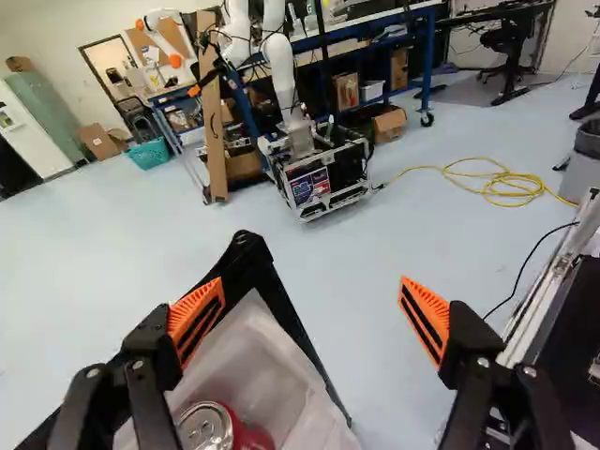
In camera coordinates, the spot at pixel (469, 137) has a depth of 201.5 cm.
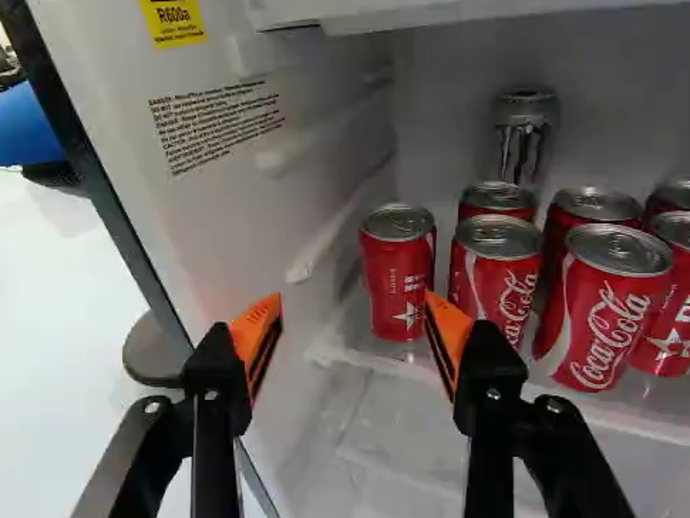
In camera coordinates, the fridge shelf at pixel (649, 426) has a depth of 21.2 cm.
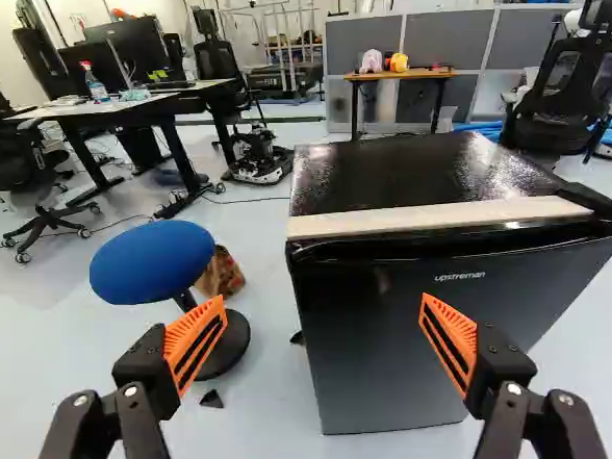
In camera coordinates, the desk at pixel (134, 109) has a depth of 137.2 cm.
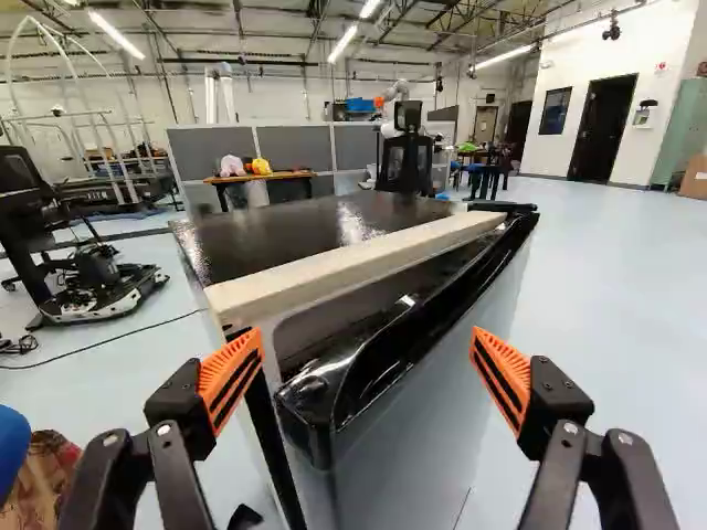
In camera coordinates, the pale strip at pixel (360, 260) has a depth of 25.1 cm.
